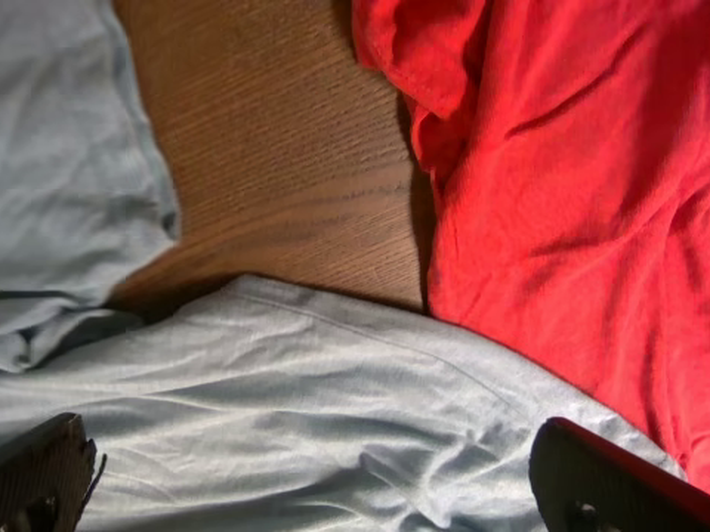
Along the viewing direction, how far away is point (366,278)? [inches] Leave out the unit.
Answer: 9.4
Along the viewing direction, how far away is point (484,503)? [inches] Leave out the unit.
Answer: 12.5
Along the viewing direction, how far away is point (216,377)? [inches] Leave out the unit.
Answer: 9.4
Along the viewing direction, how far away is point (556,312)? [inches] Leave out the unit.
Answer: 10.4
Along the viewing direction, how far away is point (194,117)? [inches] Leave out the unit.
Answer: 7.6
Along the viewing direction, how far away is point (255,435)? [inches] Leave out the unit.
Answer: 10.2
